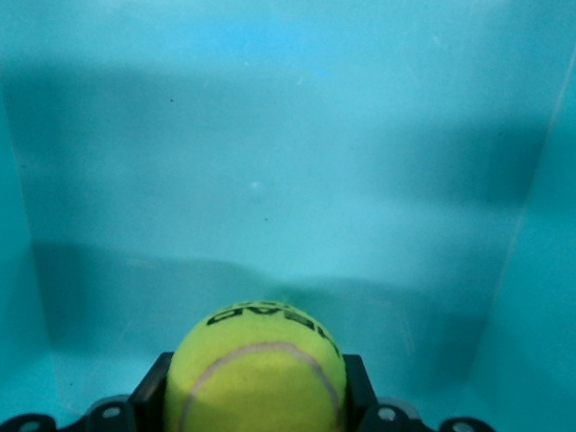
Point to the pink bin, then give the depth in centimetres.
This photo doesn't show any pink bin.
Which lies at the greater depth: the spot at pixel column 335, row 408 or the spot at pixel column 263, row 55?
The more distant is the spot at pixel column 263, row 55.
Where in the image do you see a yellow-green tennis ball, and how far from the camera (in centimetres)?
column 255, row 390, 12 centimeters
The blue bin at column 265, row 181 — depth? No need to be exact.
About 17 centimeters.
